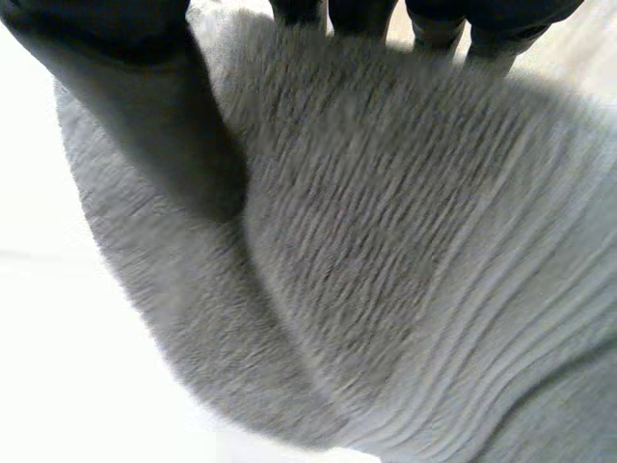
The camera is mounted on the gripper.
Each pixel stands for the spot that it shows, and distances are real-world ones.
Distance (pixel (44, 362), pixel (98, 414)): 88mm
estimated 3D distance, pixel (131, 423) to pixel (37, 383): 105mm
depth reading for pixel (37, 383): 384mm
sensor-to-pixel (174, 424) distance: 395mm
